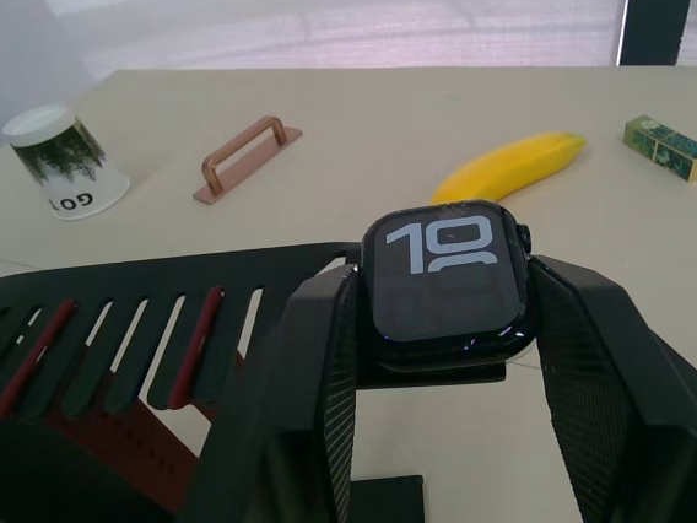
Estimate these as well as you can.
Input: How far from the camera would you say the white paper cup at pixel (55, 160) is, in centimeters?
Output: 44 centimeters
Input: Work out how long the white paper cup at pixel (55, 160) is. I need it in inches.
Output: 4 inches
